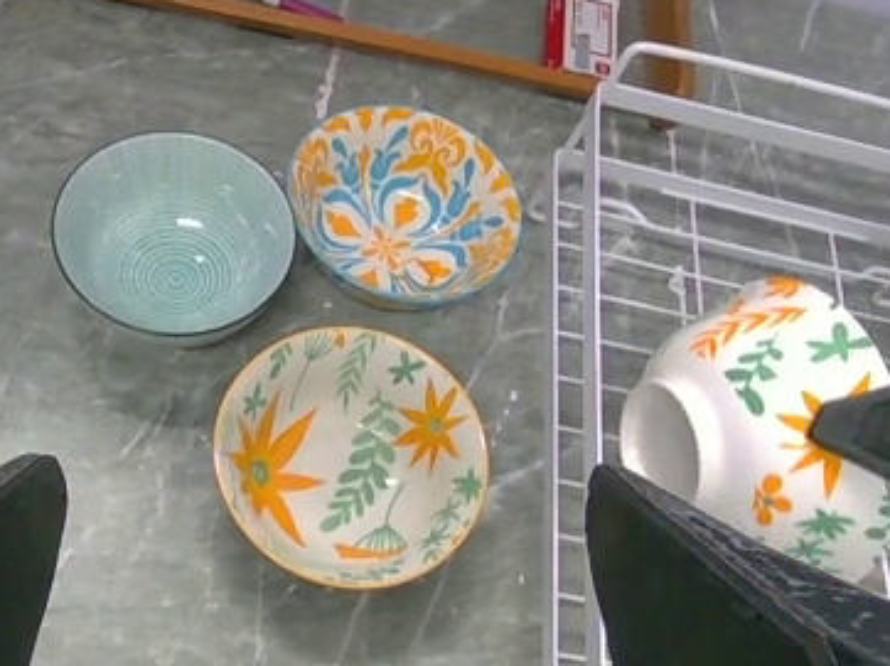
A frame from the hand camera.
Measured across, the teal bowl at (170,222) comes to 11.1 cm.
The straight-line distance between the cream flowered bowl at (350,460) and the floral bowl at (406,202) is 15.7 cm.
